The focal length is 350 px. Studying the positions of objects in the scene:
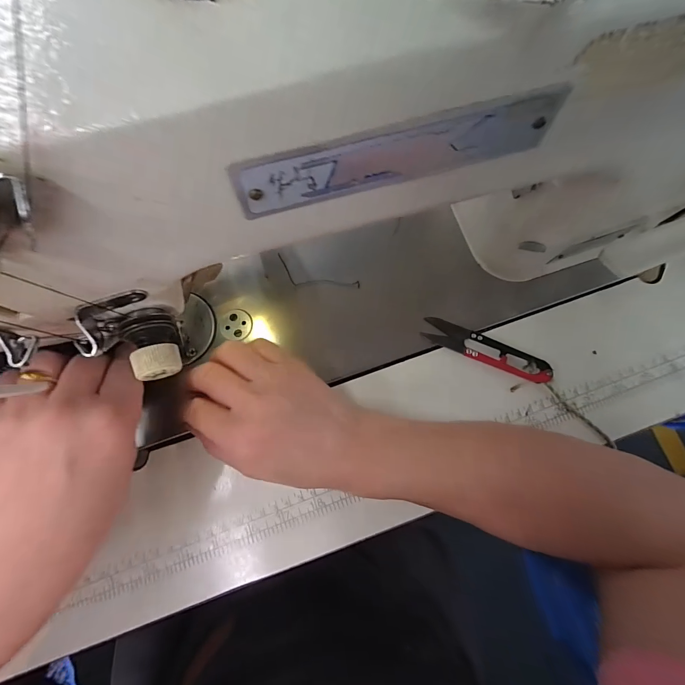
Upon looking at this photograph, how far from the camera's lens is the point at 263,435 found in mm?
220

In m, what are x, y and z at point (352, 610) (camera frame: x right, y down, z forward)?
(0.010, 0.275, 0.361)

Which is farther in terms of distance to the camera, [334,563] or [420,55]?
[334,563]

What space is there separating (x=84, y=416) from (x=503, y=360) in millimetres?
281

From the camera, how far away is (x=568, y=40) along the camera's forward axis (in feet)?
0.315

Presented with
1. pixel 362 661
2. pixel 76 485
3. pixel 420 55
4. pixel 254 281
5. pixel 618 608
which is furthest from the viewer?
pixel 362 661

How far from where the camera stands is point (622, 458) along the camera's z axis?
0.800ft

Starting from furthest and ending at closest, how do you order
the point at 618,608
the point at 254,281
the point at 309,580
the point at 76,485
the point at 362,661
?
the point at 309,580 → the point at 362,661 → the point at 254,281 → the point at 618,608 → the point at 76,485

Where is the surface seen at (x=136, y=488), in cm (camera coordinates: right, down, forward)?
(-15.8, 11.2, 27.1)

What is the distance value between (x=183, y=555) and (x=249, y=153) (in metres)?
0.279

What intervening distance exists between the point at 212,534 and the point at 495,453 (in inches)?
8.52

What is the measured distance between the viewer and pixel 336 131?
99 millimetres

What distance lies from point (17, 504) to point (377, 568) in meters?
0.335

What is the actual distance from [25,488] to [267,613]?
11.93 inches

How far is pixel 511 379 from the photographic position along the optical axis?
284 millimetres

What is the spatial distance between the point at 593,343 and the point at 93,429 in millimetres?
361

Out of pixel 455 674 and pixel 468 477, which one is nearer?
pixel 468 477

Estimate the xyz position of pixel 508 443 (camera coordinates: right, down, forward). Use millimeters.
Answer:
(118, 72, 251)

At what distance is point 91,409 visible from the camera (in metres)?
0.175

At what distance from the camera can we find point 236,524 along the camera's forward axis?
26.5 cm

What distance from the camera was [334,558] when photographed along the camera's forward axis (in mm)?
385

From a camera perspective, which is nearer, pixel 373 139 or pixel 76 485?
pixel 373 139

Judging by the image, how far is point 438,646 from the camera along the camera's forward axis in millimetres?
354
